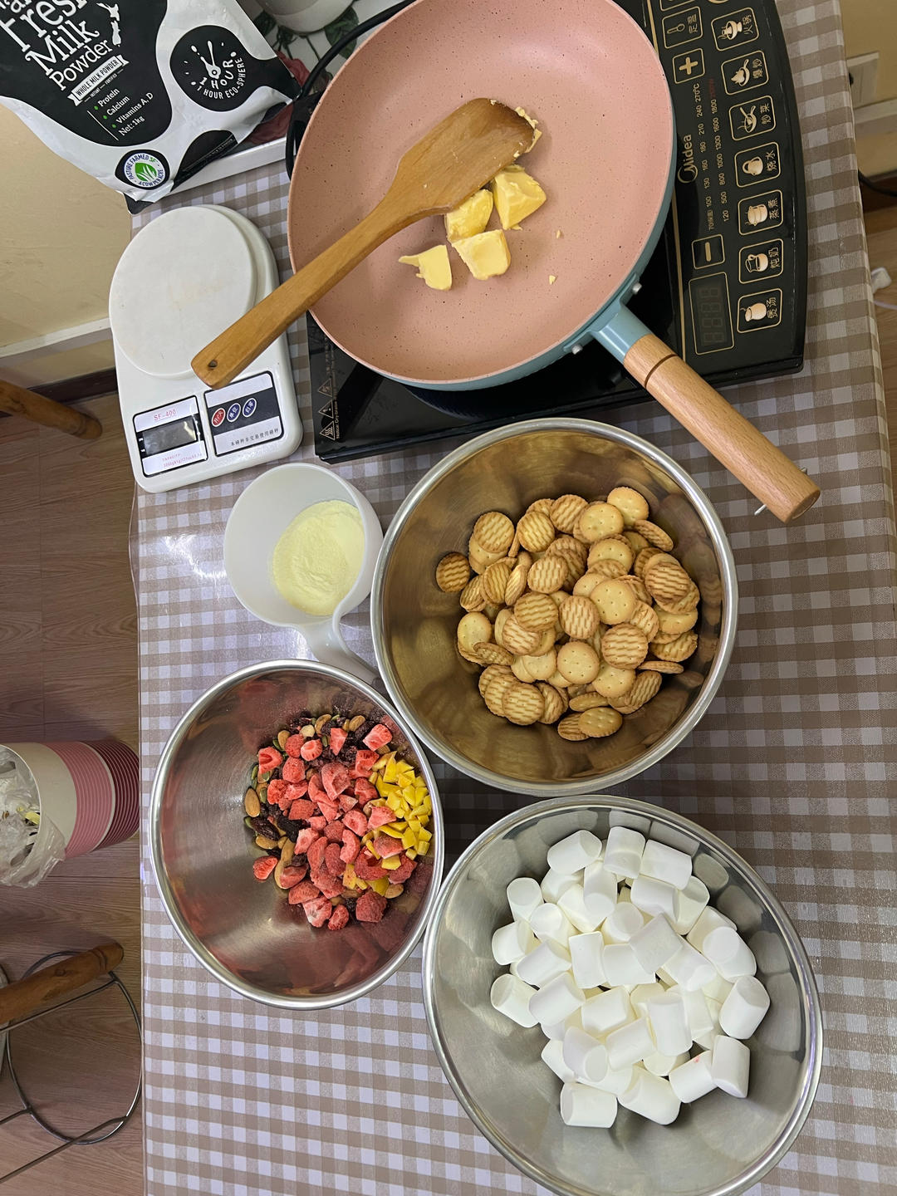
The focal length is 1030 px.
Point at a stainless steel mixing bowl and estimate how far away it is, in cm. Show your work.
Pixel: (435, 613)
Opposite edges: (486, 781), (593, 426)
Size in the image = √((593 - 486)² + (781 - 426)²) = 371 px
Actual size ≈ 25.6 cm
Depth = focal length × actual size / size in the image = 1030 × 25.6 / 371 = 71.1 cm
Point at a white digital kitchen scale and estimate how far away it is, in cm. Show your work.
Pixel: (171, 333)
Opposite edges: (185, 208), (204, 478)
Size in the image = √((204 - 185)² + (478 - 208)²) = 271 px
Actual size ≈ 23.2 cm
Depth = focal length × actual size / size in the image = 1030 × 23.2 / 271 = 88.2 cm
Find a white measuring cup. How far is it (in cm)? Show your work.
Pixel: (260, 546)
Opposite edges: (269, 469), (336, 668)
Size in the image = √((336 - 269)² + (668 - 469)²) = 210 px
Actual size ≈ 16.5 cm
Depth = focal length × actual size / size in the image = 1030 × 16.5 / 210 = 80.9 cm
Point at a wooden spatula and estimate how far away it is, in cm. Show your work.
Pixel: (399, 207)
Opposite edges: (201, 377), (512, 111)
Size in the image = √((512 - 201)² + (377 - 111)²) = 409 px
Actual size ≈ 29.1 cm
Depth = focal length × actual size / size in the image = 1030 × 29.1 / 409 = 73.3 cm
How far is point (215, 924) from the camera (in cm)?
79.8
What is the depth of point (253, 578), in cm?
82.0
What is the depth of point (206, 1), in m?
0.770
